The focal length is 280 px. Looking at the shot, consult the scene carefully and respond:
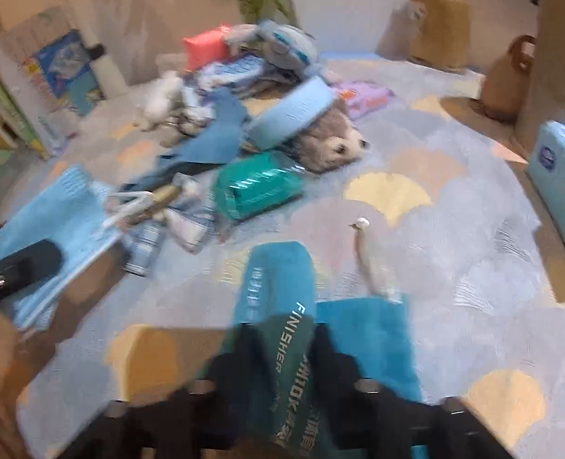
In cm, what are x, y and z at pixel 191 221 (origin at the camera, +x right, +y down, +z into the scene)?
(-6.3, -0.6, 18.9)

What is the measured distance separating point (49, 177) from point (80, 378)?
0.34 m

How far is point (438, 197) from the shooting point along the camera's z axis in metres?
0.17

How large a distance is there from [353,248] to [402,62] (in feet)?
1.08

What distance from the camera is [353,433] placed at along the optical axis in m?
0.06

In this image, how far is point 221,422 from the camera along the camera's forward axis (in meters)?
0.06

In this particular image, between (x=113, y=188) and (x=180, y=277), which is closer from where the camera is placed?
(x=180, y=277)

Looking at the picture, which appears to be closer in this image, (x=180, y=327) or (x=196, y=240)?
(x=180, y=327)

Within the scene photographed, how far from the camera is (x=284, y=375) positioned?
0.09 m

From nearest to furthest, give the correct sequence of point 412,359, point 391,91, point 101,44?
point 412,359
point 391,91
point 101,44

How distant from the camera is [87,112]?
1.474 feet

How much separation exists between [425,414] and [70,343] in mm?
207

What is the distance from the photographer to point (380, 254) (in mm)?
148

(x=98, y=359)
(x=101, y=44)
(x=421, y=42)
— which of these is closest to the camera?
(x=98, y=359)

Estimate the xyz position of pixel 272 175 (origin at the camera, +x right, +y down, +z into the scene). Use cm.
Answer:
(-0.6, -3.1, 16.5)

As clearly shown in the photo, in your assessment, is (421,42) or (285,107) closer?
(285,107)

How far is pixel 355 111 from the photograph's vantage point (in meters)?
0.23

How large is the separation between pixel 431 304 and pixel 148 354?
153mm

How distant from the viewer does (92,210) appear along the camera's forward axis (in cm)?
11.8

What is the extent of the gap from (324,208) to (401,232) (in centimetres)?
5.0

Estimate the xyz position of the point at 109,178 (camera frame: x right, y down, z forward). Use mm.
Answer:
(-183, -59, 259)

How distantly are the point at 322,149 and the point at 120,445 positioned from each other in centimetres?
17.6

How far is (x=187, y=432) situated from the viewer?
5.2 centimetres
